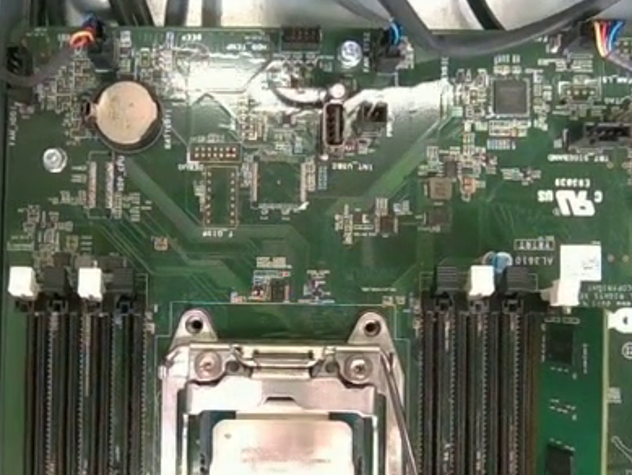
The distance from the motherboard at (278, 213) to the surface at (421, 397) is 2.9 inches.
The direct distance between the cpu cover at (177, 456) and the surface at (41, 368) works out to 2.0 inches.
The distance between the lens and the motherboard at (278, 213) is 8.1 inches.
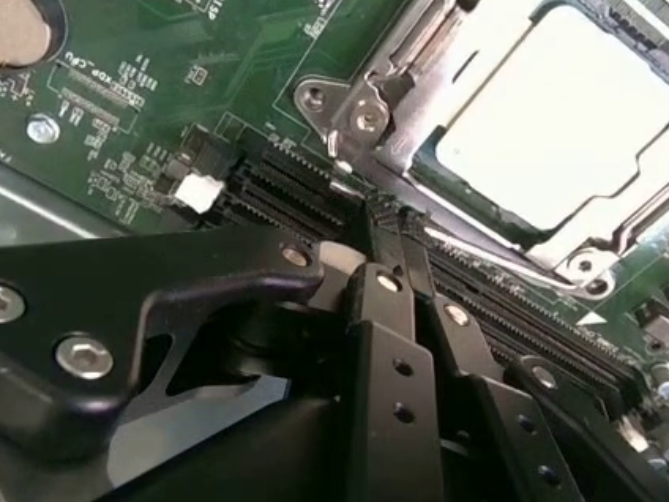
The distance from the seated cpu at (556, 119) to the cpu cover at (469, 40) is 1.0 inches.
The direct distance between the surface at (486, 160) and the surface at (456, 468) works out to 3.2 inches.
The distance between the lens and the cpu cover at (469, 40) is 5.2 inches.
